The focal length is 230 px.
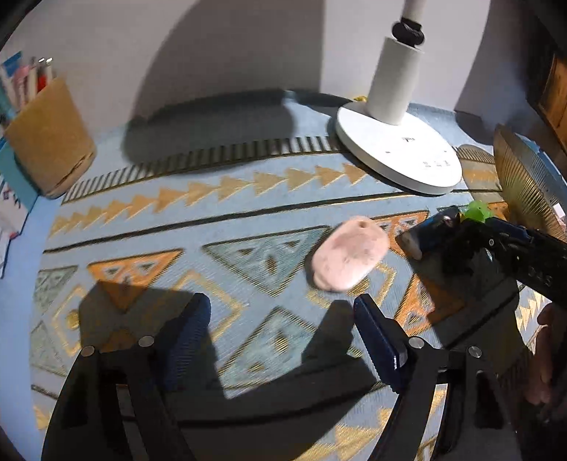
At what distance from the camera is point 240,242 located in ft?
0.47

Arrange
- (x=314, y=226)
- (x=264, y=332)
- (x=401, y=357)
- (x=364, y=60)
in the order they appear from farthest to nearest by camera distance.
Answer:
(x=364, y=60) > (x=314, y=226) > (x=264, y=332) > (x=401, y=357)

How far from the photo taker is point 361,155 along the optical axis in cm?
18.6

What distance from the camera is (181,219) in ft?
0.49

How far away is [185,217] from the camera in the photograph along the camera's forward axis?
0.496ft

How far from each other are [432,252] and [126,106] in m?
0.36

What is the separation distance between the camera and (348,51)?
203mm

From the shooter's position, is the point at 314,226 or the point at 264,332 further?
the point at 314,226

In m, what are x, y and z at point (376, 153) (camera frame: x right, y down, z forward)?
(0.083, -0.069, 0.180)

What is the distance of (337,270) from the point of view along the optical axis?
125mm

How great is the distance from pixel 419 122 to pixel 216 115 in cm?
25.8

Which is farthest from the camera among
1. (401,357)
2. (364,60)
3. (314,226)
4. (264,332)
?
(364,60)

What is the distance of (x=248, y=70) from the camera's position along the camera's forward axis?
0.21 m

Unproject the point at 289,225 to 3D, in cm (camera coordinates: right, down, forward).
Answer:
(0.4, -0.3, 15.2)

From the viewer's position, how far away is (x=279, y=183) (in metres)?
0.17

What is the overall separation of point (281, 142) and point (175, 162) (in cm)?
10.1

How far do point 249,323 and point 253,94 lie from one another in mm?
253

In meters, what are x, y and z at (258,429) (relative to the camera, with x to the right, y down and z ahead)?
(-0.012, 0.102, 0.081)

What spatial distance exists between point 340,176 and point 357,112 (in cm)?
10.5

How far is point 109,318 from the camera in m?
0.10

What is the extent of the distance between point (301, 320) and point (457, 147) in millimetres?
337

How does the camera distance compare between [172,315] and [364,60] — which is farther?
[364,60]

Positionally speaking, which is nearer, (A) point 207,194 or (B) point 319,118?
(A) point 207,194
